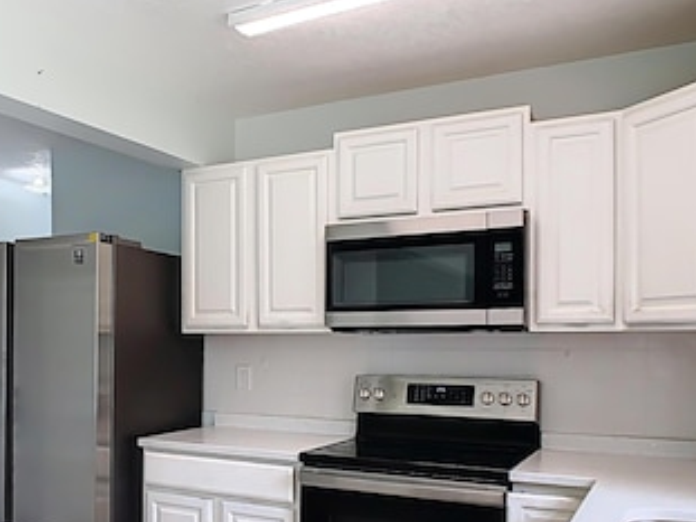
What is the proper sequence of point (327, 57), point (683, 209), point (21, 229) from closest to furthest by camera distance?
point (683, 209) → point (327, 57) → point (21, 229)

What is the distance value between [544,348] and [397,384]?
1.91ft

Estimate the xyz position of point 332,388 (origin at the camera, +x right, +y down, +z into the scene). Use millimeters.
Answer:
(-75, 568, 3404)

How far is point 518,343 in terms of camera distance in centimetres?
314

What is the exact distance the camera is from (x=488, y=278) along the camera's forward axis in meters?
2.81

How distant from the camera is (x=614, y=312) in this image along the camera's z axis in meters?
2.73

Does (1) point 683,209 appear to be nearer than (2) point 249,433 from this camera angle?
Yes

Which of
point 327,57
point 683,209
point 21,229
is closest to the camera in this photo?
point 683,209

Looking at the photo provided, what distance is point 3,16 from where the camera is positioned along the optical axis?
92.2 inches

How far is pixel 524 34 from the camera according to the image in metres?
2.92

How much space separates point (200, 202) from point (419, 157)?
3.21 feet

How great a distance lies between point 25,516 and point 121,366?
0.77 meters

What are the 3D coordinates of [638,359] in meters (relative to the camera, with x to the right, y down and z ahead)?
(1.04, 0.37, 3.00)

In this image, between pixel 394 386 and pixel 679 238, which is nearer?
pixel 679 238

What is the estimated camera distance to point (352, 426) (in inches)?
131

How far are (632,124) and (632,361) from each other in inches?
33.6

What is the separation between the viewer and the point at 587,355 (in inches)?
121

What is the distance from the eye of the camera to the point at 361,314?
2.96 meters

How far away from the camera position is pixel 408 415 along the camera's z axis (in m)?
3.18

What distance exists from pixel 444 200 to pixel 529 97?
655 mm

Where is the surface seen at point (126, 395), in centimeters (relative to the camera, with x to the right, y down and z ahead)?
(-90, 54, 300)

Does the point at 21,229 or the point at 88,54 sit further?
the point at 21,229

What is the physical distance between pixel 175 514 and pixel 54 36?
1.79m
